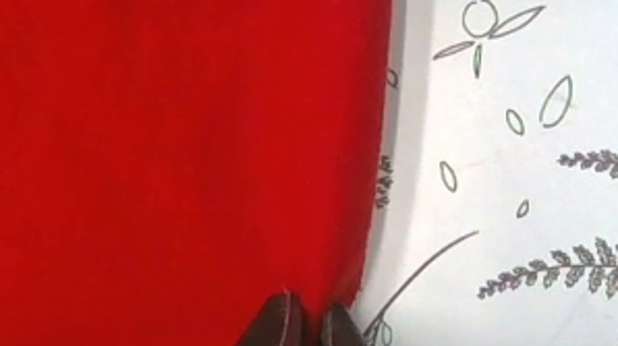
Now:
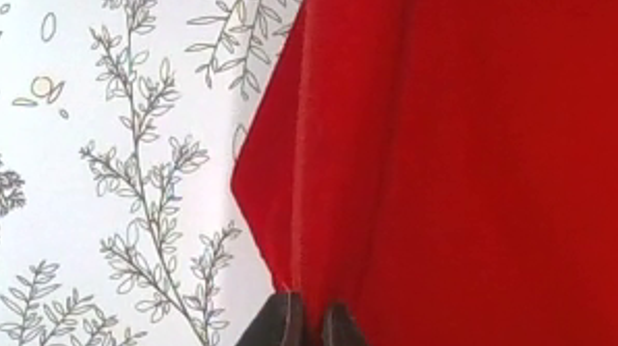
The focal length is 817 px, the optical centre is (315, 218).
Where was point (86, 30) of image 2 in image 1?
out of view
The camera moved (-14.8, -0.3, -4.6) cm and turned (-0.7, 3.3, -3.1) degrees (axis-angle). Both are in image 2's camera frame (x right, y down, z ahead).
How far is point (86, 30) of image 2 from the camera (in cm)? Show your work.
Same point in image 1: out of view, so can't triangulate
Depth ≈ 22.2 cm
